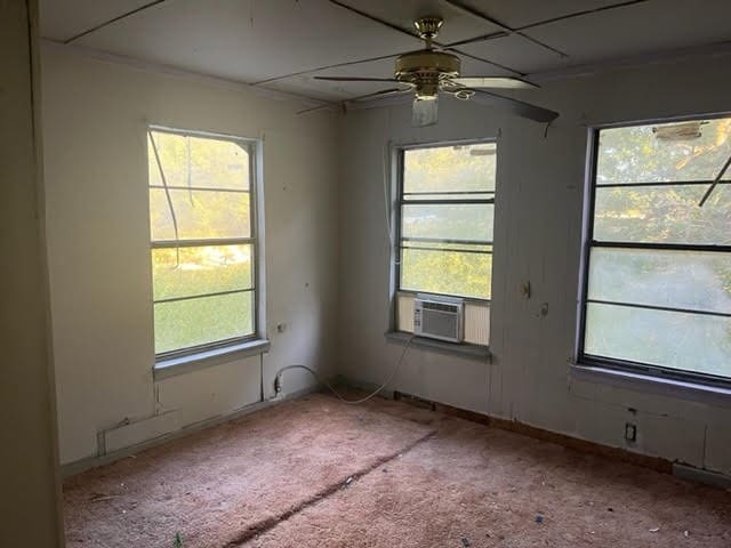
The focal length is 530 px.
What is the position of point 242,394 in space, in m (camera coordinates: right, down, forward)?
(-0.97, 0.95, 4.22)

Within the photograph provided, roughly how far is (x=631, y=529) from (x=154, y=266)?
3.24 metres

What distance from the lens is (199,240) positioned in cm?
387

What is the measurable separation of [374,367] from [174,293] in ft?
6.20

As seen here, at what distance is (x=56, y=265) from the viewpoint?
122 inches

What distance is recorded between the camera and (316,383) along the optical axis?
4848 mm

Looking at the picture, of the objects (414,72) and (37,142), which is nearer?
(37,142)

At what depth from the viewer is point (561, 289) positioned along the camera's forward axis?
3654mm

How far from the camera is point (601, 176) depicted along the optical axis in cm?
351

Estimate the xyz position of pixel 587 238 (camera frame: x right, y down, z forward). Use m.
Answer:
(1.49, -0.24, 3.57)

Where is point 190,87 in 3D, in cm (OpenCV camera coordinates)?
(-120, -128, 367)

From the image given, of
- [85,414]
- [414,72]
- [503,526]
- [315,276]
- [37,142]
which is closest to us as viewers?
[37,142]

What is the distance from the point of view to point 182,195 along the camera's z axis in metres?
3.75

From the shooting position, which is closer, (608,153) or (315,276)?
(608,153)

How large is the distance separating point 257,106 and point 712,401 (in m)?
3.64

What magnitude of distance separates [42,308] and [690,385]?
135 inches

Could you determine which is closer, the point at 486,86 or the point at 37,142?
the point at 37,142

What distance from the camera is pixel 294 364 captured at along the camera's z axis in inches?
182

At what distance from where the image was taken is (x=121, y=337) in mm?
3438

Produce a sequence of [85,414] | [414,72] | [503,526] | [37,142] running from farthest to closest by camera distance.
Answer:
1. [85,414]
2. [503,526]
3. [414,72]
4. [37,142]

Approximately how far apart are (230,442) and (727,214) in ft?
11.4

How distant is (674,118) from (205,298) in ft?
10.9

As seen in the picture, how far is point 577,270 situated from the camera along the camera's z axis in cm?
357
